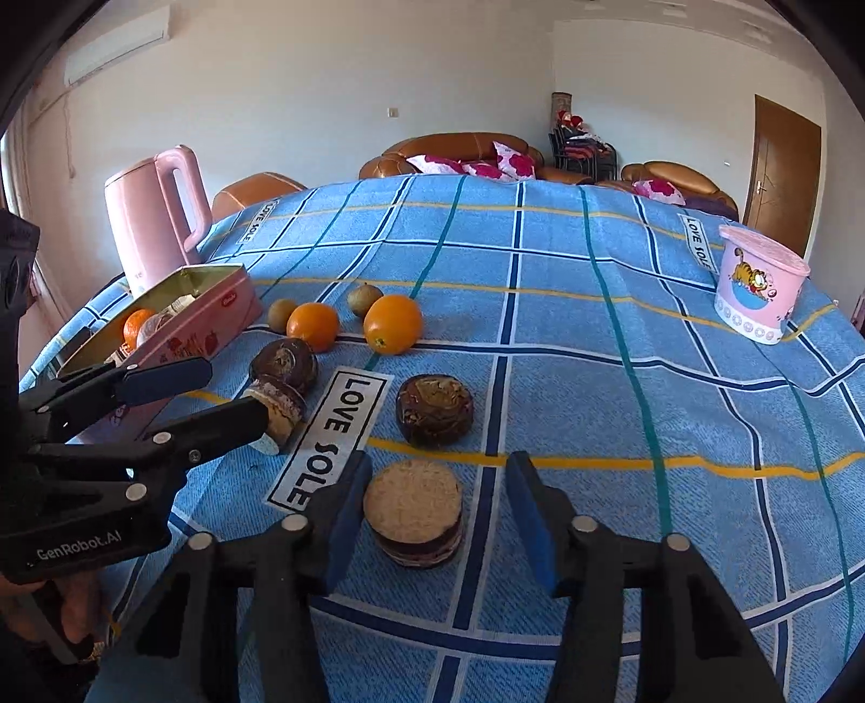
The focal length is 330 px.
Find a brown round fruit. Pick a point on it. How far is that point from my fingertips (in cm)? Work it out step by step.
Where the fingertips would meet: pixel (439, 464), depth ≈ 12.9 cm
Brown round fruit: pixel (361, 298), depth ≈ 22.6 cm
Ahead = object depth - fingertip depth = 22.6 - 12.9 = 9.7 cm
Right of the fingertips ≈ -5.4 cm
Down from the fingertips ≈ -8.8 cm
Straight-line distance = √(ahead² + right² + down²) = √(9.7² + (-5.4)² + (-8.8)²) = 14.2 cm
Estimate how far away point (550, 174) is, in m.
2.74
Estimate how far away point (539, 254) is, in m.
0.30
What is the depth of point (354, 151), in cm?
211.5
